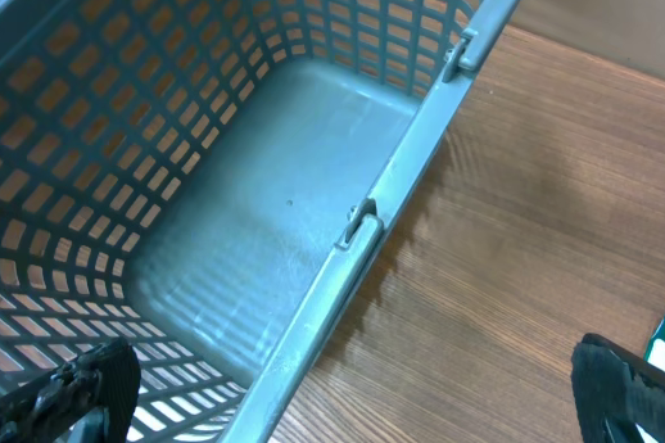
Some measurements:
Query: For the basket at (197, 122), what's the left/right correction for the gripper, in mm? No need to be exact. Positive means left.
Result: 173
Query: How much further along its pointing direction must the tool tip go to reach the level of the basket, in mm? No need to be exact.
Result: 374
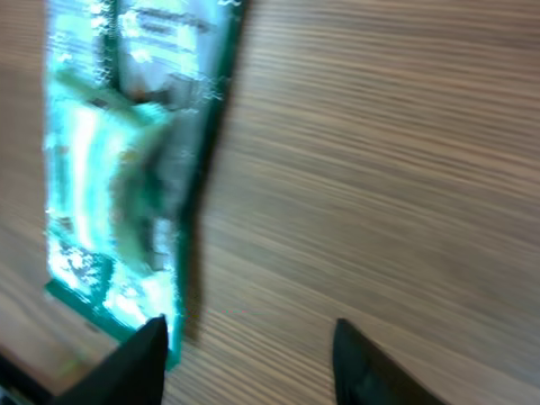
Query: For the green glove package, what's the left/right correction for the gripper, in mm? No need to be exact. Count left as positive.
Result: 59
Query: How much further along its pointing direction must the tool tip go to reach the level of the green glove package, in mm? No need to be exact.
Result: 142
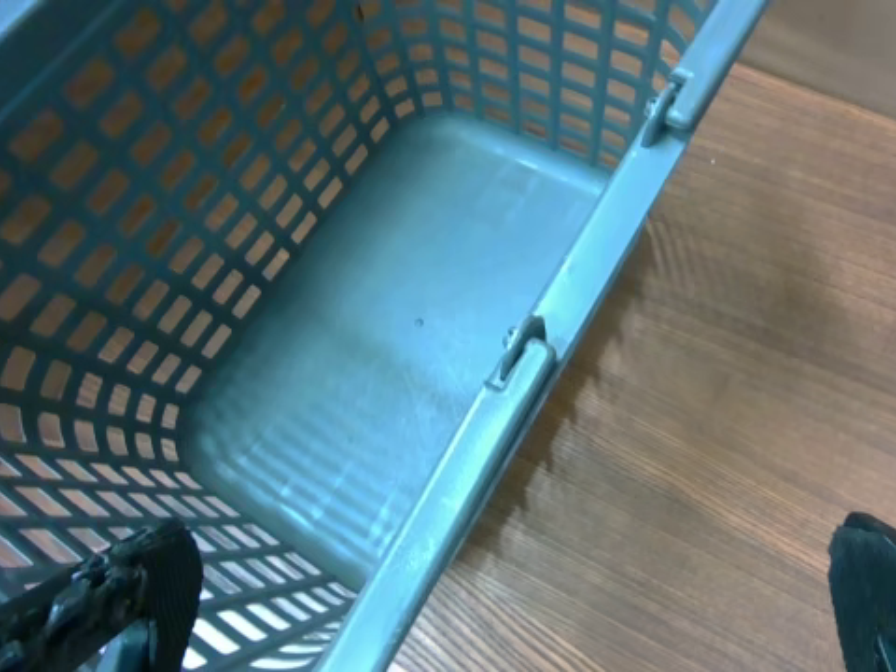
Query: For the basket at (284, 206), what's the left/right correction for the gripper, in mm? No need to be exact. Positive means left.
Result: 174
Query: How much further along its pointing direction must the tool tip go to reach the level of the basket, in mm? No need to be exact.
Result: 375
